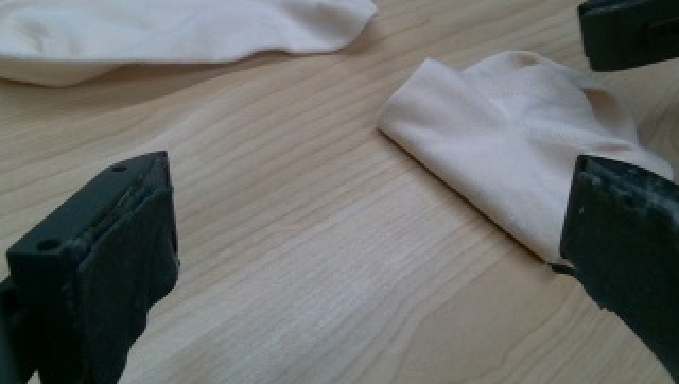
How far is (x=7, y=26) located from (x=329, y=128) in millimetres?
140

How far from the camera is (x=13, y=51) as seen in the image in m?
0.156

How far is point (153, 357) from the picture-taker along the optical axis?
120 mm

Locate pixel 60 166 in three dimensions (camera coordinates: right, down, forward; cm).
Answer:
(-9.5, -0.9, 15.3)

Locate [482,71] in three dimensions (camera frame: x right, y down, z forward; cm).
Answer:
(6.4, -5.4, 20.5)

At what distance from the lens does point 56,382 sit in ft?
0.216

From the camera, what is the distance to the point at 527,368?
0.440ft

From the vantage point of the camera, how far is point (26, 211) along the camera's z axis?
0.460ft

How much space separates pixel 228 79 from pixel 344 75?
52mm

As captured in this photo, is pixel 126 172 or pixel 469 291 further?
pixel 469 291

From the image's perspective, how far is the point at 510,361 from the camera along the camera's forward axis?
0.441 ft

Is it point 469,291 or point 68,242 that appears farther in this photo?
point 469,291

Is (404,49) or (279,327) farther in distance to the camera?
(404,49)

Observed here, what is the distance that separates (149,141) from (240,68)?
5.5 cm

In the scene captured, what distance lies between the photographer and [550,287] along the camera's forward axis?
15.2cm

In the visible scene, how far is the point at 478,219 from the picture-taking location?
6.53 inches

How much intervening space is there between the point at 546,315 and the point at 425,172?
2.48 inches

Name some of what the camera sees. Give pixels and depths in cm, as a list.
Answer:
- folded sock (518, 143): 17.8 cm
